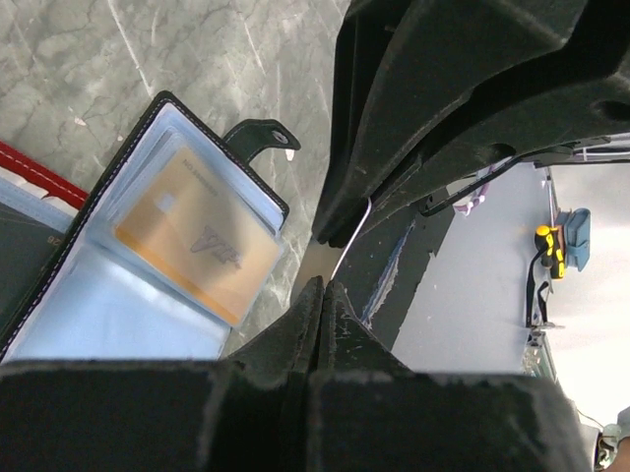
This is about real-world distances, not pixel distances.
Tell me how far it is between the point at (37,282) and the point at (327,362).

It's about 138 mm.

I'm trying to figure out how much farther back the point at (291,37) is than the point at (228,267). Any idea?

Looks like 50 mm.

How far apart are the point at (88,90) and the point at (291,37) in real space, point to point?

They're about 139 mm apart.

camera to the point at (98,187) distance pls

It's 189 mm away.

